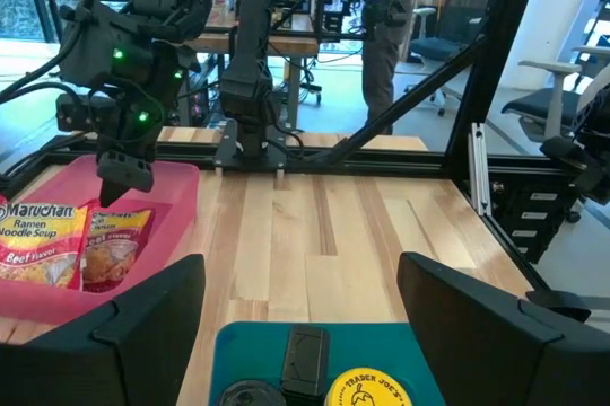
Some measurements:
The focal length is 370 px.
**gripper close to the ramen packet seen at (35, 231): should it move right or left to line up?**
left

**Against the teal container seen at (378, 347), is the yellow-lidded jar nearer to or farther from the camera? Reply closer or farther.**
closer

**What's the sideways direction that gets the gripper in line with the pink bin seen at (42, 303)?**
left

**Is a 12 cm forward movement of the gripper going to overshoot the pink bin seen at (42, 303) with the fingertips?**
nope

**So in this frame, is the gripper off to the left or the right of the teal container seen at (378, 347)?**
left

**To reach the yellow-lidded jar, which way would the pink bin seen at (42, 303) need to slide across the image, right or left?**
right

**Would the gripper's fingertips be short of the ramen packet after a 20 cm push forward?**
yep

**To be placed on the ramen packet, does the pink bin seen at (42, 303) have to go down or up in the frame?**
up

